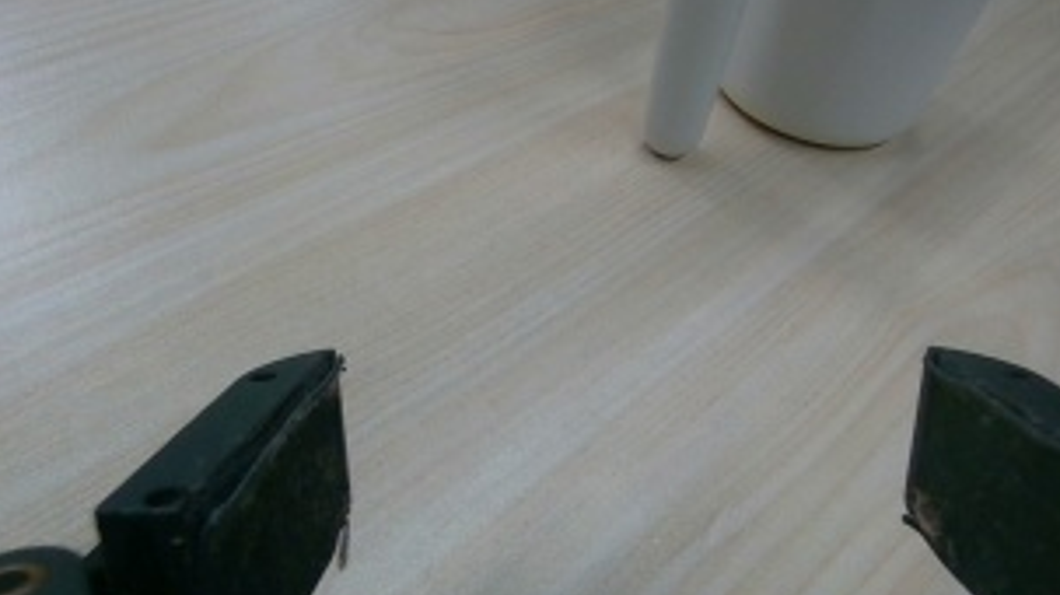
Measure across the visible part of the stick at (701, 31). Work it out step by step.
Actual span ≈ 1.9 cm
Edge pixels: (667, 20), (734, 43)
Span in pixels = √((734 - 667)² + (43 - 20)²) = 71 px
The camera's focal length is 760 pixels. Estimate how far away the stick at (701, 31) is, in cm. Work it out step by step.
Depth = focal length × actual span / span in pixels = 760 × 1.9 / 71 = 20.3 cm
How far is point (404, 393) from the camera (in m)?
0.16
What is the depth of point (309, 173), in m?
0.20
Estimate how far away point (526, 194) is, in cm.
20.7
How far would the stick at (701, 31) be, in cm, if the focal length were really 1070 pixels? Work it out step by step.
Depth = focal length × actual span / span in pixels = 1070 × 1.9 / 71 = 28.6 cm
